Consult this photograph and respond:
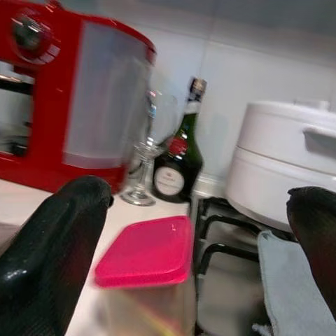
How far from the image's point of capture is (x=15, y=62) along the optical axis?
441 millimetres

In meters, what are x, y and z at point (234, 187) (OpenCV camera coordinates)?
(0.104, 0.031, 0.440)

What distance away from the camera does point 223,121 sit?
2.066 feet

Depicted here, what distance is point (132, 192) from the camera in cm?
52.3

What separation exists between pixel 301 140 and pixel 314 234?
1.029ft

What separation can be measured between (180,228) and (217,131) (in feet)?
1.435

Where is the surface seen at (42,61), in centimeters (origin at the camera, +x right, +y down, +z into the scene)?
(-19.1, -16.1, 43.3)

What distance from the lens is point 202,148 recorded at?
64.6 centimetres

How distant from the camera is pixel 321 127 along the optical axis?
0.349m

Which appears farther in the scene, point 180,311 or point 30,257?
point 180,311

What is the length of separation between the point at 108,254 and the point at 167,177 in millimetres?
335

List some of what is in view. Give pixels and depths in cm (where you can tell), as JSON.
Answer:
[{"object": "wine glass", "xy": [147, 150]}, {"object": "red coffee machine", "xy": [60, 105], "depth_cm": 44.2}, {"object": "dark bottle", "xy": [179, 158], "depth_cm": 53.3}, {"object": "container", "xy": [147, 254], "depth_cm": 19.7}]

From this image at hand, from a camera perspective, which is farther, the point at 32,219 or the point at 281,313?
the point at 281,313

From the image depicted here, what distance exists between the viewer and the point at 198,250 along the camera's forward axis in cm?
35.4

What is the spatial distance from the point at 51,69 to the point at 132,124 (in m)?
0.156

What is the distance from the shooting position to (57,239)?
0.064 meters

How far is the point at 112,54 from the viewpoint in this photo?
43.4 centimetres

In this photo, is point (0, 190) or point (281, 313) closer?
point (281, 313)
